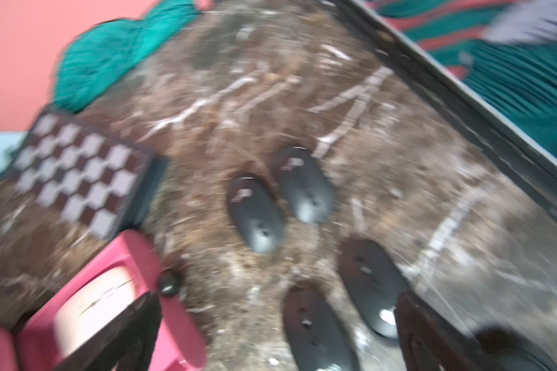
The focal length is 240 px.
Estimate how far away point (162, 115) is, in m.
0.382
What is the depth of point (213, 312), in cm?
28.5
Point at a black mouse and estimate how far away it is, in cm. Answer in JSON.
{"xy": [319, 343], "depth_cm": 22.8}
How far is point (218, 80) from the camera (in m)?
0.378
